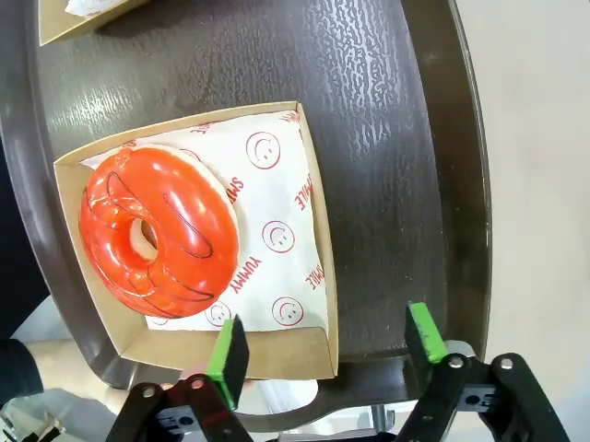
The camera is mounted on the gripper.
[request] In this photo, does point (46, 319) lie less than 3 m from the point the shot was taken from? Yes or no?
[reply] yes
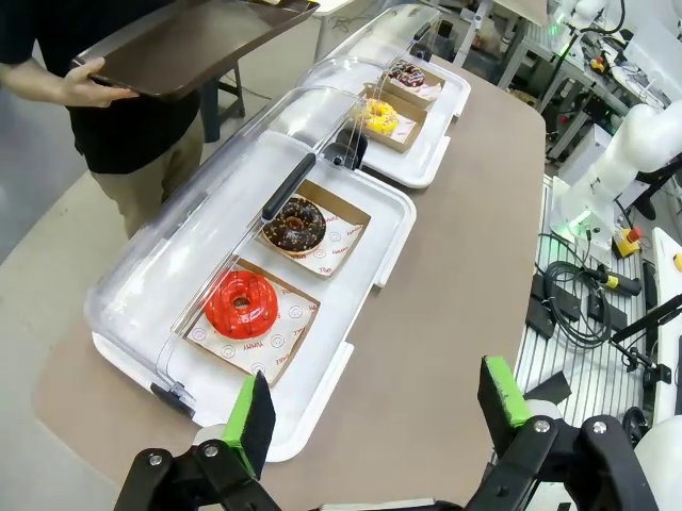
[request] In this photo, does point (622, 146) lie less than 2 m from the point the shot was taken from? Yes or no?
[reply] yes
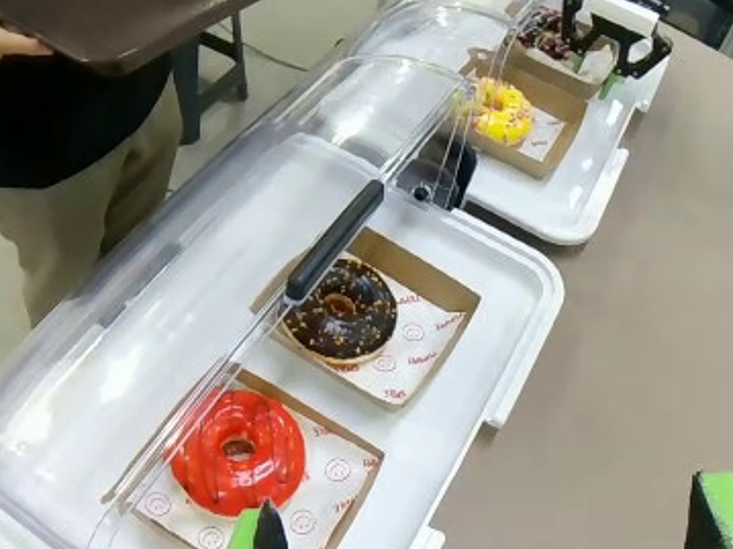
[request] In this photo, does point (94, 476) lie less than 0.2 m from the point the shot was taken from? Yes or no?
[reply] no
